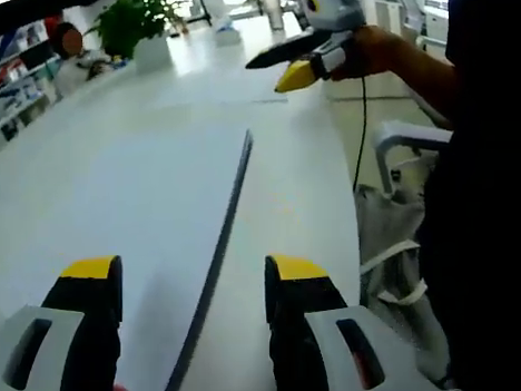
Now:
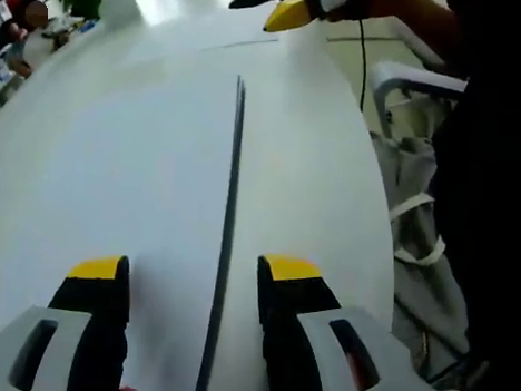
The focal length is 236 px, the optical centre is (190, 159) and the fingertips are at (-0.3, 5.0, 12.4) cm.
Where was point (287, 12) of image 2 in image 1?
[295, 74]
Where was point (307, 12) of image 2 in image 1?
[312, 73]
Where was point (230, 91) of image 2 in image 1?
[238, 142]
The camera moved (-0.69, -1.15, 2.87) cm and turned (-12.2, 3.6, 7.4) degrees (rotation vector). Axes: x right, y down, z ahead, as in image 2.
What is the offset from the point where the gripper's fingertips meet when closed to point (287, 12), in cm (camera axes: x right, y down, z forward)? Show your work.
Match in image 1: (295, 74)
Lens distortion: too large to triangulate
Depth ≈ 17.0 cm
Right of the camera ≈ 8.7 cm
Down from the camera ≈ -13.2 cm
Offset = (right, down, depth) - fingertips = (8.7, -13.2, 17.0) - (-0.3, 5.0, 12.4) = (9.0, -18.2, 4.6) cm
Would closing now pinch that exact spot? no
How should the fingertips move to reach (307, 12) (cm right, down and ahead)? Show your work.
Match in image 1: (312, 73)
Lens distortion: too large to triangulate
Depth ≈ 17.0 cm
Right of the camera ≈ 11.0 cm
Down from the camera ≈ -13.7 cm
Offset = (right, down, depth) - fingertips = (11.0, -13.7, 17.0) - (-0.3, 5.0, 12.4) = (11.3, -18.7, 4.6) cm
Would closing now pinch that exact spot? no
